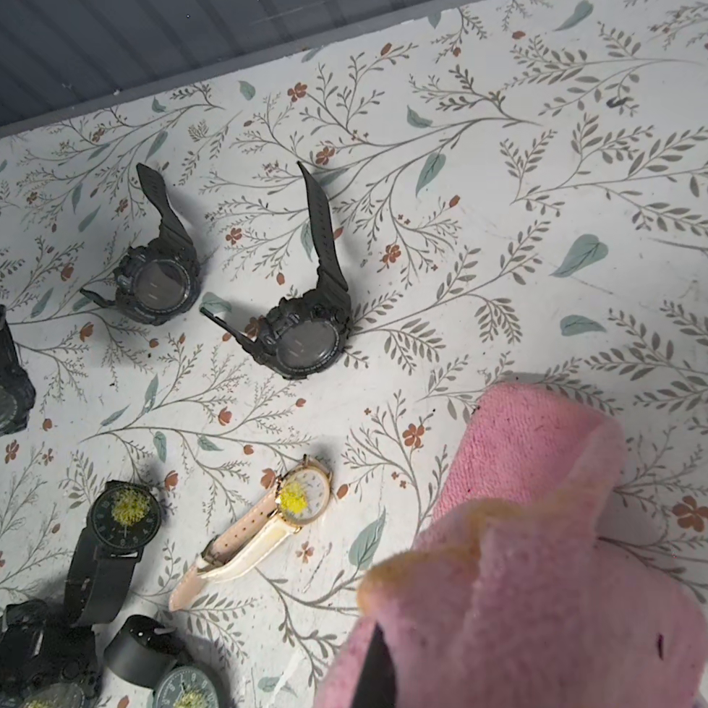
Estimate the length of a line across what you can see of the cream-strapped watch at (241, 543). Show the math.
Real span ≈ 11.4 cm
Edge pixels: (170, 601), (328, 473)
Apparent span = √((328 − 170)² + (601 − 473)²) = 203 px
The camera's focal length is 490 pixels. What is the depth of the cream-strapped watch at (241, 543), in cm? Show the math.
Depth = focal length × real span / apparent span = 490 × 11.4 / 203 = 27.5 cm
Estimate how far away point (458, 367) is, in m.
0.280
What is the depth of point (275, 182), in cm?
38.2
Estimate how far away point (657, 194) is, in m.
0.270
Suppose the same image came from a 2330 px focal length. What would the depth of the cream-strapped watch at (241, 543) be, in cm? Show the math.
Depth = focal length × real span / apparent span = 2330 × 11.4 / 203 = 130.8 cm
